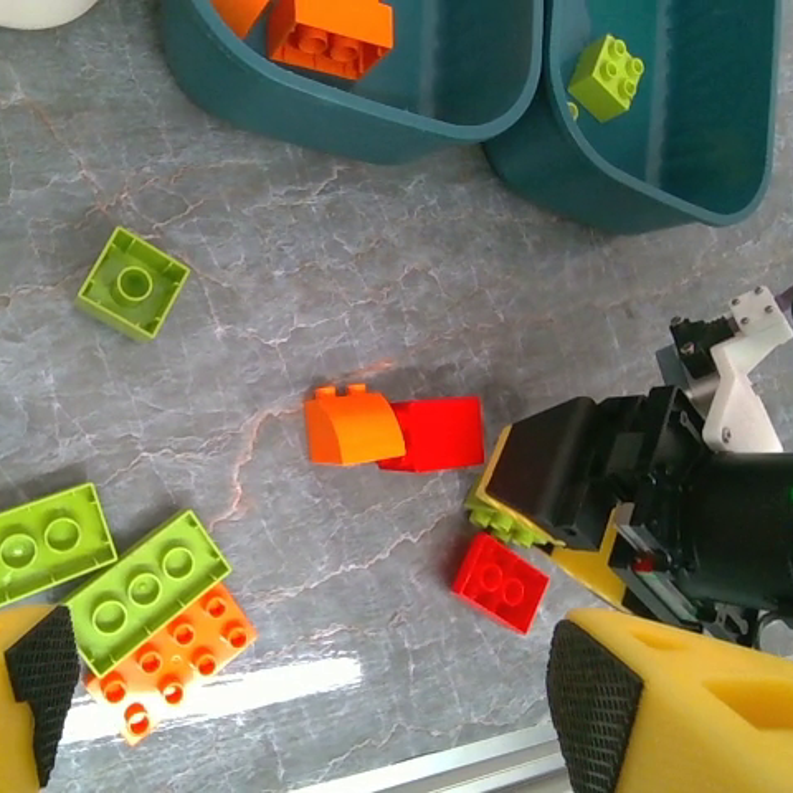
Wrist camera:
claw tip to the red brick distance: 24.4 cm
